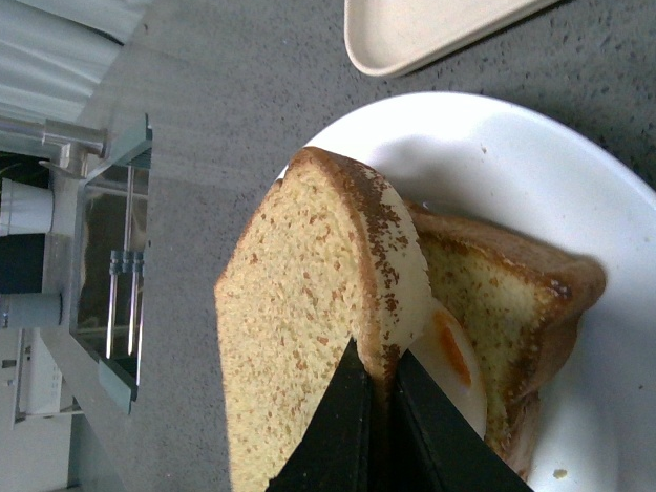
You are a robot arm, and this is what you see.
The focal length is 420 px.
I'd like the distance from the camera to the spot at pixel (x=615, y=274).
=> about 9.9 cm
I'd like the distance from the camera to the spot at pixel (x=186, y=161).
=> about 43.3 cm
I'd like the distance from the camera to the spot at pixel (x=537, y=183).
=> about 11.2 cm
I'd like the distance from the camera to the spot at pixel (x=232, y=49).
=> about 35.5 cm
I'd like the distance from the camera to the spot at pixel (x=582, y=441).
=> about 12.1 cm
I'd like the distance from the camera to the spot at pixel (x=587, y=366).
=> about 11.5 cm
